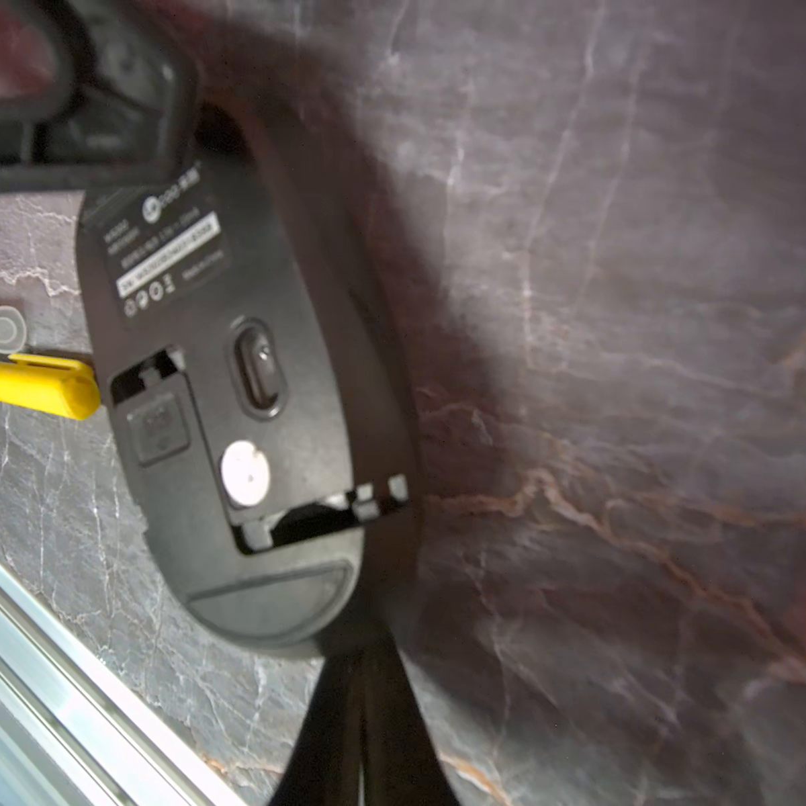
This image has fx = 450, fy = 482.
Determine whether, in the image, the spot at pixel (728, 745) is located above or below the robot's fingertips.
Below.

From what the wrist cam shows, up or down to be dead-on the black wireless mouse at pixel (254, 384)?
Up.

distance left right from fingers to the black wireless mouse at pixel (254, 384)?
Left by 1.7 cm.

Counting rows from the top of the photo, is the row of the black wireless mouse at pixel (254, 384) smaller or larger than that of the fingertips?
Smaller.

